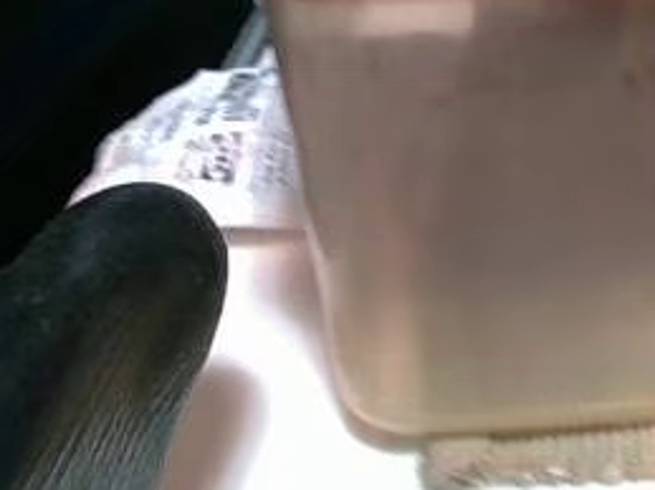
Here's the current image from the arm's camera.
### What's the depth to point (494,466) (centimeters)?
13 cm.

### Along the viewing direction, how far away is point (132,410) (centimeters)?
8 cm.

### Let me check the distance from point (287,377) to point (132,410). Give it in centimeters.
7 cm.

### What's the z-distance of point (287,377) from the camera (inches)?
6 in.

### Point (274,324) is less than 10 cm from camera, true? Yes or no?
No.

